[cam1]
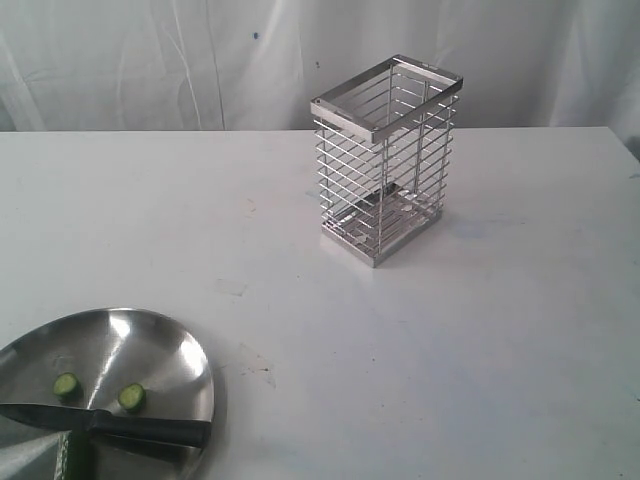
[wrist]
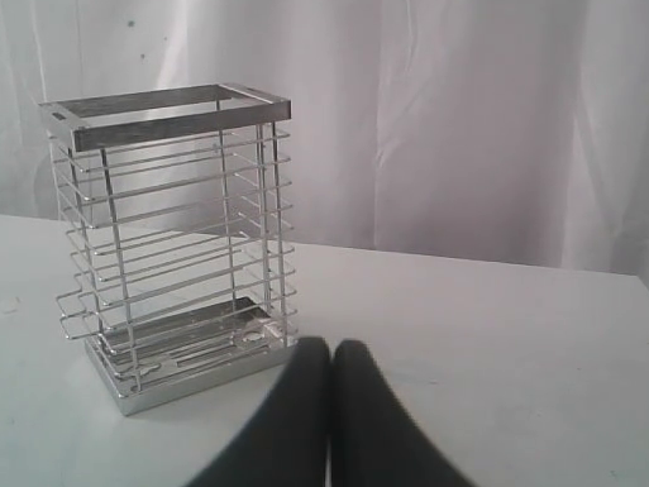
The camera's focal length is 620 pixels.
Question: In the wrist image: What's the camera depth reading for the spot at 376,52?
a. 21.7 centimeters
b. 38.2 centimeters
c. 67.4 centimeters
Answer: c. 67.4 centimeters

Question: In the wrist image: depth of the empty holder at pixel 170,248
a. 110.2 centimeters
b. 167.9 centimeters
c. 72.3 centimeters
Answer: c. 72.3 centimeters

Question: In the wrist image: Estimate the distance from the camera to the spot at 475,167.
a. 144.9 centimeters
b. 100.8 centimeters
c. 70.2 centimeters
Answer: c. 70.2 centimeters

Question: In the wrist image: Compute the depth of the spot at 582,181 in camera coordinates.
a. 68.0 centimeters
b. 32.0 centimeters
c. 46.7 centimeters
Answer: a. 68.0 centimeters

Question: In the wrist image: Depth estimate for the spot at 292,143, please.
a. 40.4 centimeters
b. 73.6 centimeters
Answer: b. 73.6 centimeters

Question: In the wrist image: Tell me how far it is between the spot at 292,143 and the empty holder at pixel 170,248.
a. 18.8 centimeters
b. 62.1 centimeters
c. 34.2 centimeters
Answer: a. 18.8 centimeters

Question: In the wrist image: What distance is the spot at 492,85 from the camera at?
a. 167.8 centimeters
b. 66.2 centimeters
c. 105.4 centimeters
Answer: b. 66.2 centimeters

